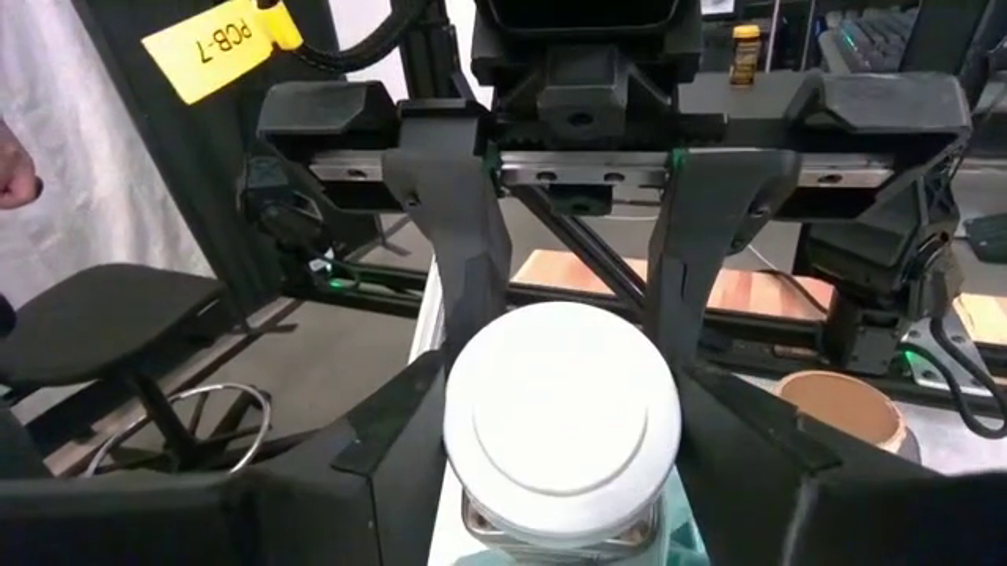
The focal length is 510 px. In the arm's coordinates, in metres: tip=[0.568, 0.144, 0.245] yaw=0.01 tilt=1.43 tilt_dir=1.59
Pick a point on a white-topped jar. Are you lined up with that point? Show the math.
White-topped jar: pixel (560, 409)
Where the gripper would land if it went straight down: (561, 371)
Gap right in the picture ≈ -0.001 m
Gap up in the picture ≈ -0.019 m
Picture right, in the arm's axes = (cos(yaw), sin(yaw)) = (cos(0.01), sin(0.01)) = (1.000, 0.010)
Picture up, in the arm's axes = (-sin(yaw), cos(yaw)) = (-0.010, 1.000)
Move = gap right · picture right + gap up · picture up = -0.001 · (1.000, 0.010) + (-0.019) · (-0.010, 1.000) = (-0.001, -0.019) m
Target = tip + move = (0.568, 0.144) + (-0.001, -0.019) = (0.567, 0.125) m
Distance to move = √((-0.001)² + (-0.019)²) = 0.019 m
Lined up (within 0.02 m)? 0.019 < 0.02, so yes
